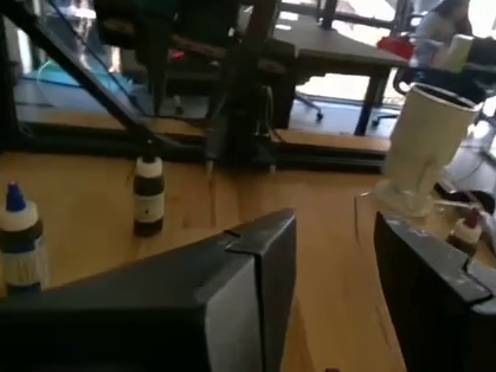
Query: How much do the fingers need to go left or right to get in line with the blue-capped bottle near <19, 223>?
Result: About 25.4 centimetres left.
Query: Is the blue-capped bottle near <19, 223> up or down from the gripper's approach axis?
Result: Move the gripper down.
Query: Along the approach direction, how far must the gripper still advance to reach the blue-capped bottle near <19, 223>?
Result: 18.8 centimetres along the approach axis.
